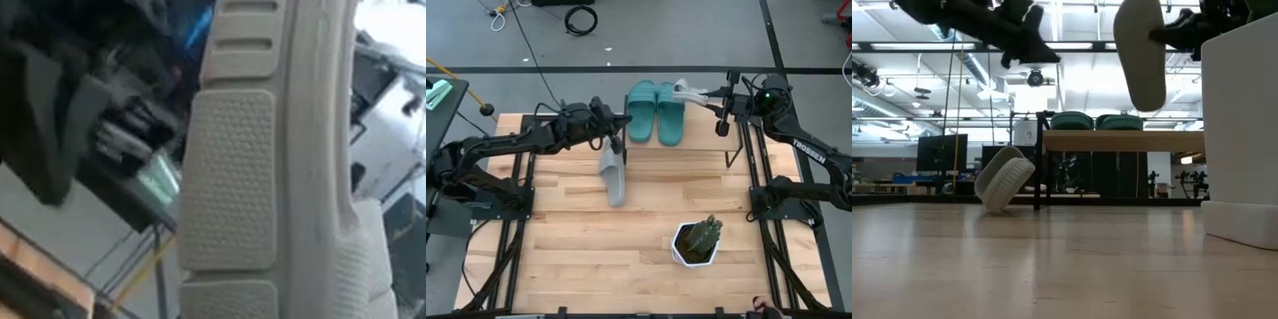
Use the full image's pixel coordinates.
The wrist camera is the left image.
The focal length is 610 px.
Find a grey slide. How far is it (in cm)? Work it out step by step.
Position in the image: (257, 168)
Edges: (184, 223), (361, 223)
Apparent size = 361 - 184 = 177 px
True size ~ 2.4 cm
Distance from the camera = focal length * true size / apparent size = 610 * 2.4 / 177 = 8.3 cm
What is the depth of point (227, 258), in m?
0.081
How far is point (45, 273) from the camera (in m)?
0.882
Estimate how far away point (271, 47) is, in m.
0.082
